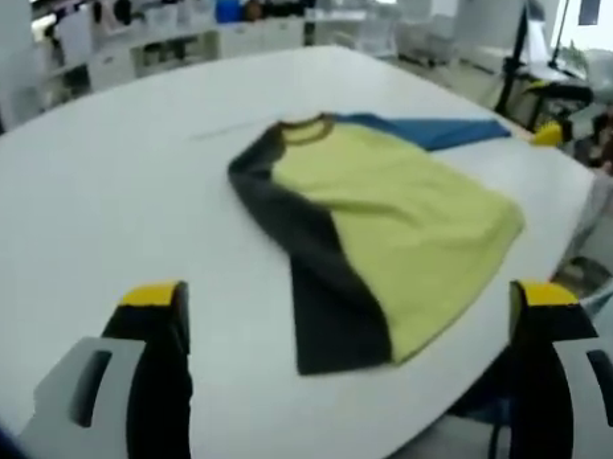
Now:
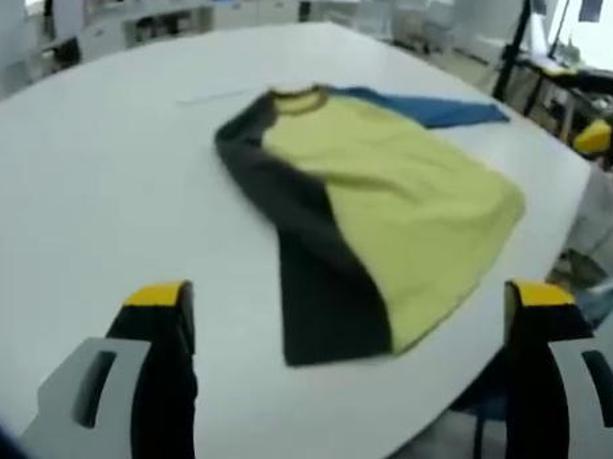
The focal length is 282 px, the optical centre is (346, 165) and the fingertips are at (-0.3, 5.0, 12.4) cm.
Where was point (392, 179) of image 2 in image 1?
[394, 204]
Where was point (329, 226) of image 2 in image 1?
[335, 252]
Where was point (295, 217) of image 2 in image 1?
[304, 245]
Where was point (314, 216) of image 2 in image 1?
[321, 243]
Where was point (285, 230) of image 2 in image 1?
[295, 258]
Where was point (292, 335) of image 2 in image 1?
[303, 348]
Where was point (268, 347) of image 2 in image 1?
[280, 359]
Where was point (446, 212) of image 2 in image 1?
[446, 233]
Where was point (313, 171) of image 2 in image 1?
[319, 200]
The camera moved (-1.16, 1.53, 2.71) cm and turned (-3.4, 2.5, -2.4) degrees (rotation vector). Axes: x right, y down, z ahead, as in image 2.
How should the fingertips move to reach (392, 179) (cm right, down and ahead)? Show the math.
Same point in image 1: (394, 204)
Lens distortion: small
Without the rotation = (394, 204) rotated by (3.4, -2.5, 2.4) degrees = (380, 189)
Disparity in x = 380 - 392 = -12 px
Pixels from centre = 380 - 346 = 34 px
Depth = (focal length * move right - pixels from centre * move ahead) / disparity = (282 * (-1.16) - 34 * 2.71) / (-12) = (-327.12 - 92.14) / (-12) = -419.26 / (-12) = 34.9 cm
Right of the camera = (x - centre x) * depth / focal length = (392 - 346) * 34.9 / 282 = 5.7 cm
Down from the camera = (y - centre y) * depth / focal length = (179 - 165) * 34.9 / 282 = 1.7 cm
Offset = (right, down, depth) - fingertips = (5.7, 1.7, 34.9) - (-0.3, 5.0, 12.4) = (6.0, -3.3, 22.5) cm
Is that point where the fingertips would close? no
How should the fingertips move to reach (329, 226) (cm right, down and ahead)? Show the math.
Same point in image 1: (335, 252)
Lens distortion: small
Without the rotation = (335, 252) rotated by (3.4, -2.5, 2.4) degrees = (320, 233)
Disparity in x = 320 - 329 = -9 px, too small to triangulate
Depth ~ 27.3 cm
Right of the camera = (x - centre x) * depth / focal length = (329 - 346) * 27.3 / 282 = -1.6 cm
Down from the camera = (y - centre y) * depth / focal length = (226 - 165) * 27.3 / 282 = 5.9 cm
Offset = (right, down, depth) - fingertips = (-1.6, 5.9, 27.3) - (-0.3, 5.0, 12.4) = (-1.3, 0.9, 14.9) cm
Is that point where the fingertips would close? no
